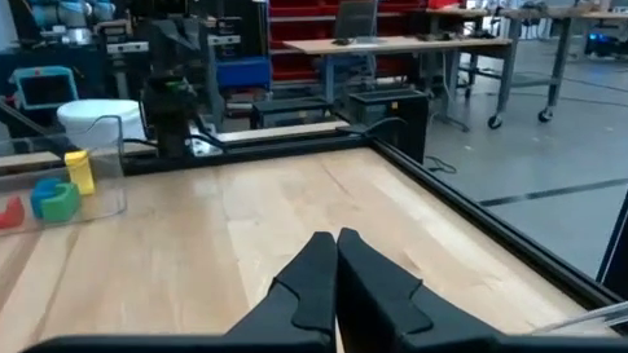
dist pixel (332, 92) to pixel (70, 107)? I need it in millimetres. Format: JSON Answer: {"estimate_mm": 1955}
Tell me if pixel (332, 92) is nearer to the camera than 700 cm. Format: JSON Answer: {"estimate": true}
